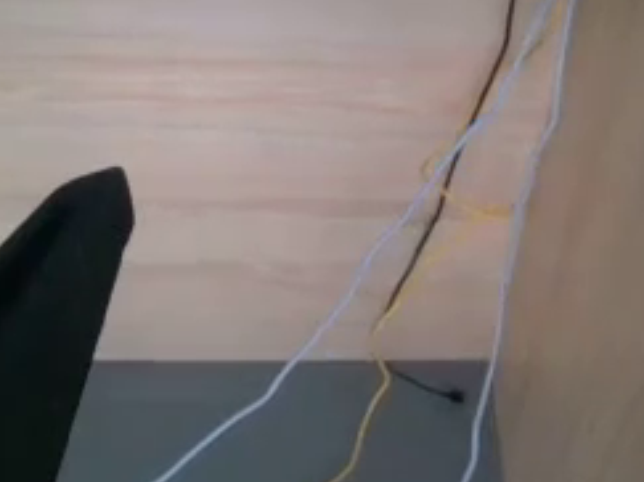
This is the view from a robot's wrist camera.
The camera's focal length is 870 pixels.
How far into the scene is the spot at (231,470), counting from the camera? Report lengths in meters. roughly 1.144 meters
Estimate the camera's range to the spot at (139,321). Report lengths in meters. roughly 1.211 meters
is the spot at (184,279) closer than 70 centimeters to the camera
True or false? false
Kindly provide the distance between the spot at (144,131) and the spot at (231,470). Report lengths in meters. roughly 0.460 meters
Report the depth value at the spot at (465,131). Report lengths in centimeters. roughly 93.0 centimeters
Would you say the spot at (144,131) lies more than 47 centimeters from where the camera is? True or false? true
